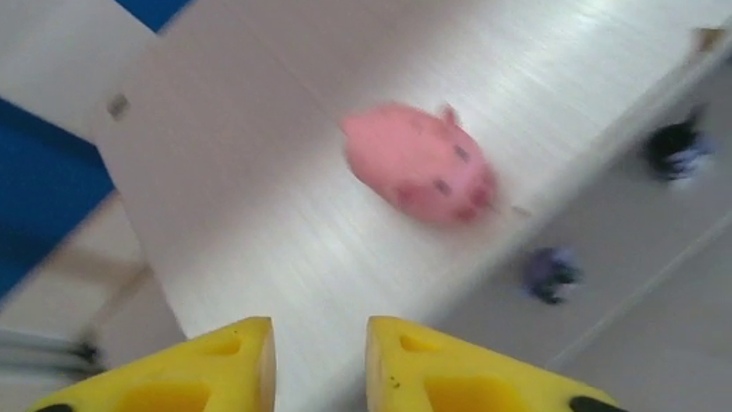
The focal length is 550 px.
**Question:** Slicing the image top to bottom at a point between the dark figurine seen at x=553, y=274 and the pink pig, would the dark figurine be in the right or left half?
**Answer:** Right.

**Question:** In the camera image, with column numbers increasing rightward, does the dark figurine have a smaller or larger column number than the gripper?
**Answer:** Larger.

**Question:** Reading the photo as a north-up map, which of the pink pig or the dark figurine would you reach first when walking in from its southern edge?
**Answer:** The dark figurine.

